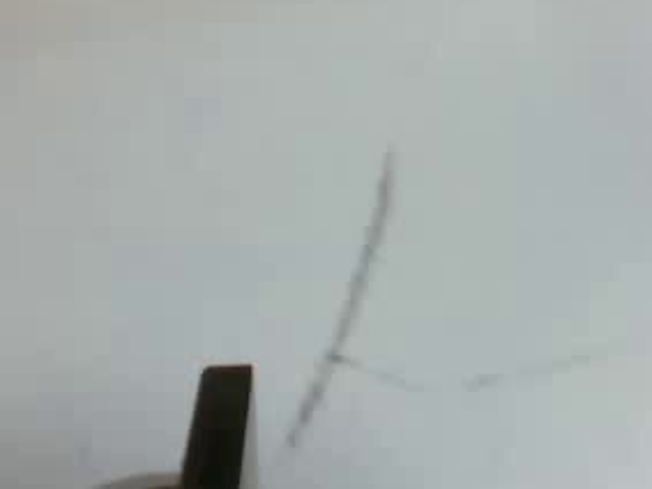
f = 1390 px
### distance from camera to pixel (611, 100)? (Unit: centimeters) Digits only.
45.8

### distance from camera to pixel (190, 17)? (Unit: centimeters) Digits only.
45.8

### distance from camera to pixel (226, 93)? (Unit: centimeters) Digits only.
45.5

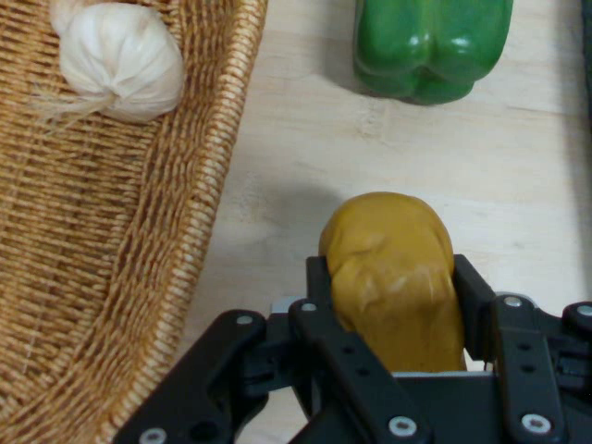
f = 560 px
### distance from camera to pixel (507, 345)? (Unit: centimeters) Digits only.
11.8

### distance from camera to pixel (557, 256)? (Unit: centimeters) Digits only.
25.9

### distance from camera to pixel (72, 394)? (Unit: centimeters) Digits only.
23.2

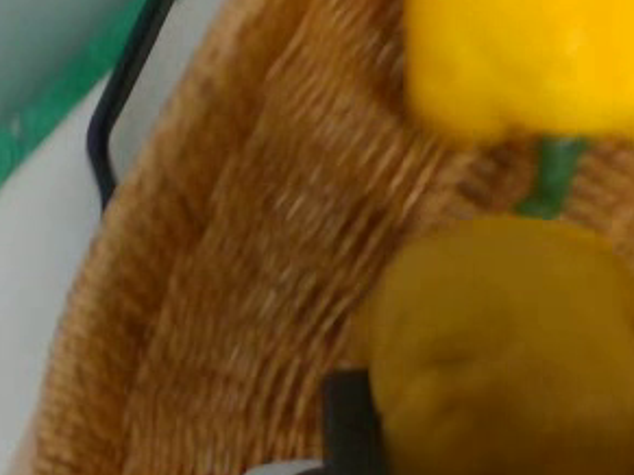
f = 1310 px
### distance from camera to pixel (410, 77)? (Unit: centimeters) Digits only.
28.6

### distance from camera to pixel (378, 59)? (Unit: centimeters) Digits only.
32.6

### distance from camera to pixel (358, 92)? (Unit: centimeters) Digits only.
32.5

